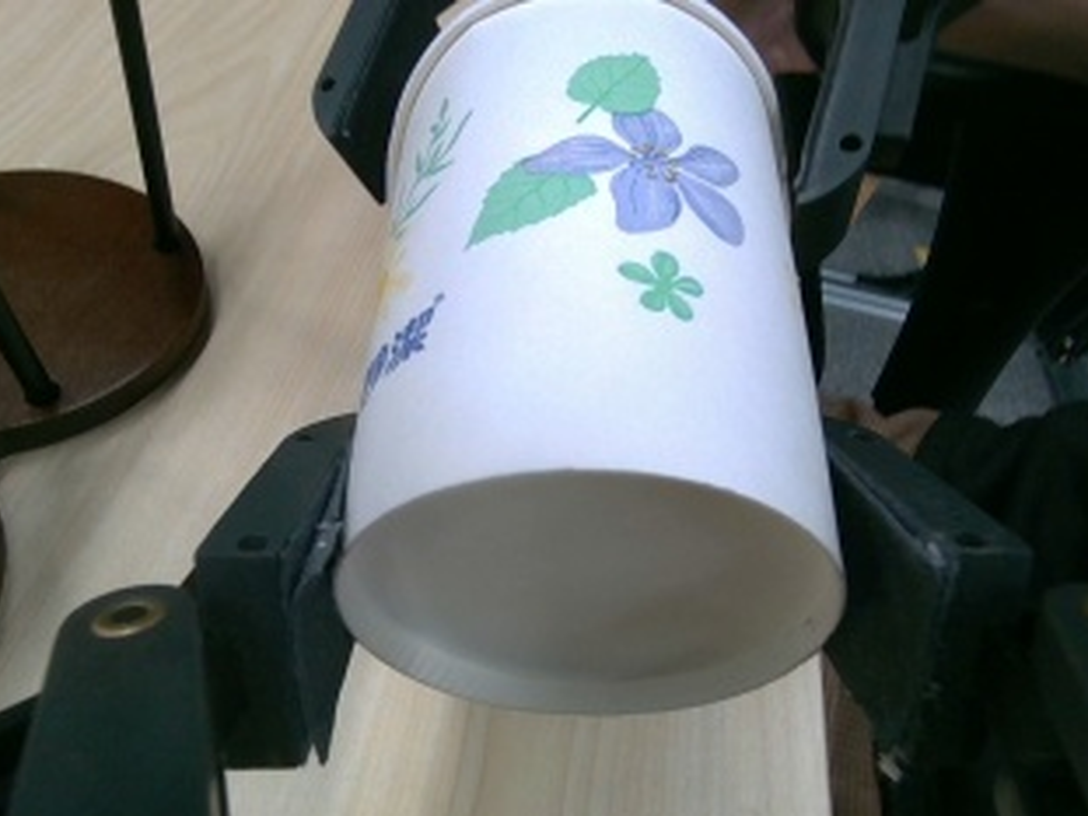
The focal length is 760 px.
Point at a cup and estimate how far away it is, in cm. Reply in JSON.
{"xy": [592, 569], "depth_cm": 6.8}
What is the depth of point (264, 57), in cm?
33.1
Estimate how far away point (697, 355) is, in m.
0.065
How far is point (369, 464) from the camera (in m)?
0.069
